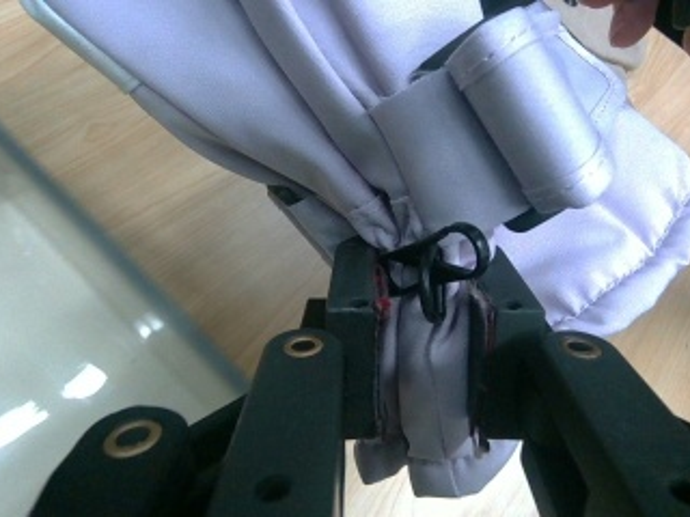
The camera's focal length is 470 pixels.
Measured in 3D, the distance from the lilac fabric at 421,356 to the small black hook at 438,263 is 0.018 m.
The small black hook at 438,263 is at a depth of 0.088 m.
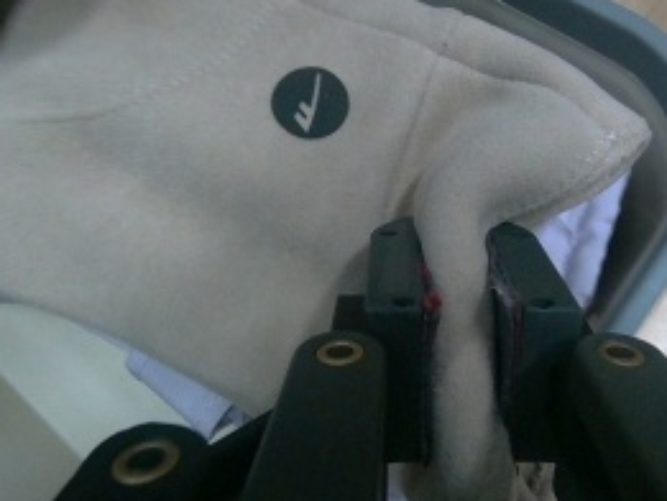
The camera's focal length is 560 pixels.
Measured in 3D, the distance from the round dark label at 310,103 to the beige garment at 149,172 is 0.048 m.
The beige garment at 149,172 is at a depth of 0.152 m.
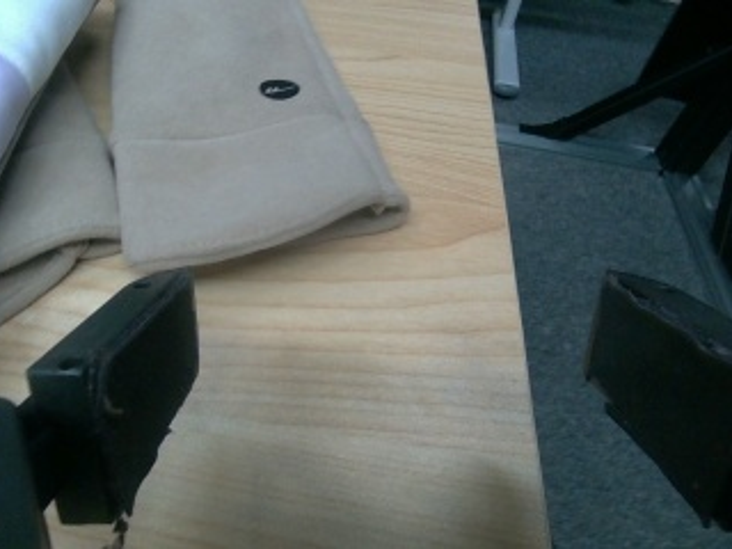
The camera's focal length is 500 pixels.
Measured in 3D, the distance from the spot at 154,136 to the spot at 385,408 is 0.112 m.
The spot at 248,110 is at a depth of 0.169 m.
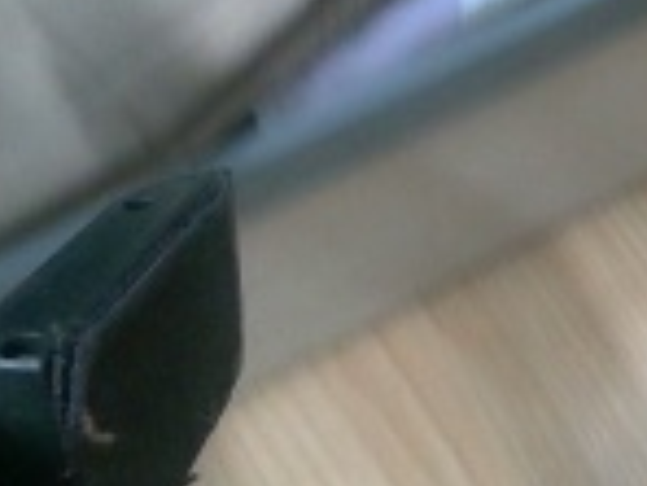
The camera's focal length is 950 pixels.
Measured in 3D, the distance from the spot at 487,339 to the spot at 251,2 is 0.095 m.
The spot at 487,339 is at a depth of 0.221 m.
